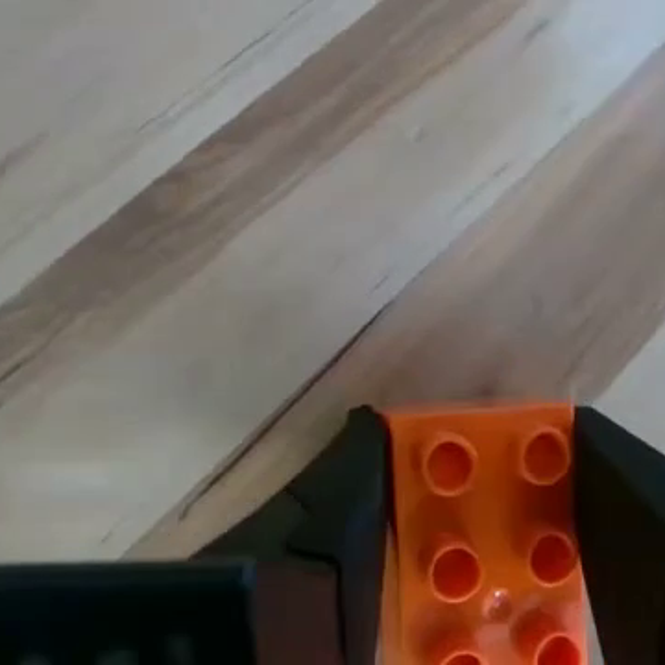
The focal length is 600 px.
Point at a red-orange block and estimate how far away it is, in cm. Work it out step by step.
Pixel: (484, 603)
Opposite edges: (396, 534), (573, 534)
Size in pixels = 573 - 396 = 177 px
Real size ≈ 2.7 cm
Depth = focal length · real size / size in pixels = 600 · 2.7 / 177 = 9.2 cm
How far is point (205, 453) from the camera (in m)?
0.10
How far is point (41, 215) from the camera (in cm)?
9.1
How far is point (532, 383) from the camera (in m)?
0.11
